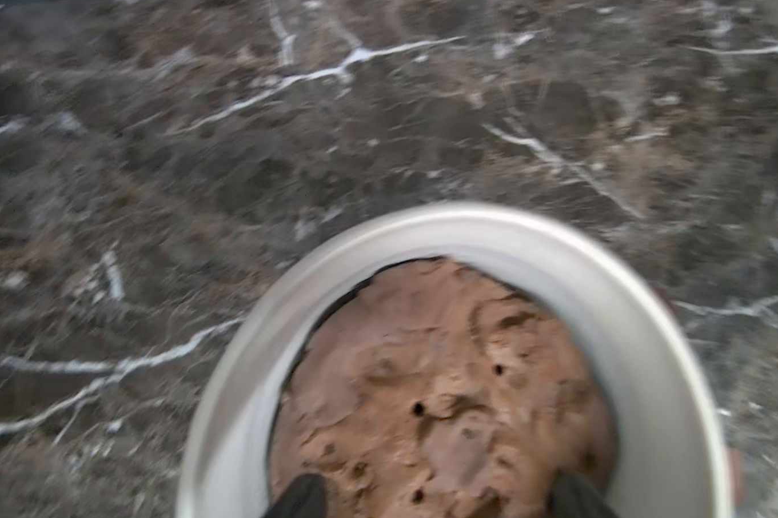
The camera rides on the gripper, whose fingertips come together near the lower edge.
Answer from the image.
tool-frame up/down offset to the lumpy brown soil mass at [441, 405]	Down 2.4 inches.
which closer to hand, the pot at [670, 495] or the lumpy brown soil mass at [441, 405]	The lumpy brown soil mass.
